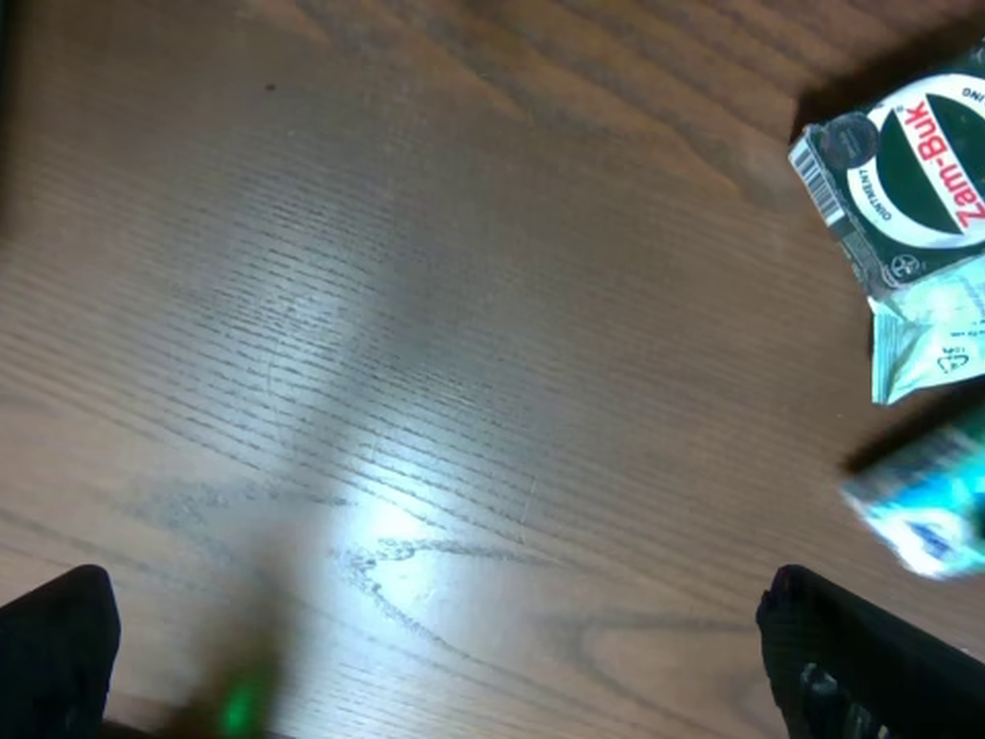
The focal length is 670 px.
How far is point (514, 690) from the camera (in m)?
0.350
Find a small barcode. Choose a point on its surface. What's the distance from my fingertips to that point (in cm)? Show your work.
Where the fingertips would meet: pixel (424, 607), depth ~ 9.5 cm
Small barcode: pixel (803, 154), depth ~ 23.0 cm
Forward = object depth - fingertip depth = 23.0 - 9.5 = 13.5 cm
Right of the fingertips ~ 13.0 cm
Down from the fingertips ~ -10.9 cm
Total distance = sqrt(forward**2 + right**2 + down**2) = sqrt(13.5**2 + 13.0**2 + (-10.9)**2) = 21.7 cm
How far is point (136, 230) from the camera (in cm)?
25.8
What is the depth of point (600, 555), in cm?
31.5
